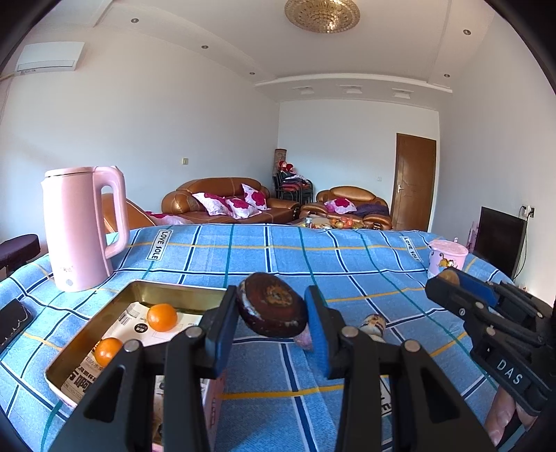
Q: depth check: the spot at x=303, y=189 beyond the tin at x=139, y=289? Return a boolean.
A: true
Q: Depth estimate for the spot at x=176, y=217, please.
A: 153 cm
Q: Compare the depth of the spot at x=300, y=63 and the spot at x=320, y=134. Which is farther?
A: the spot at x=320, y=134
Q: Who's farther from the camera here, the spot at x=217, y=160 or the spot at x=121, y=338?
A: the spot at x=217, y=160
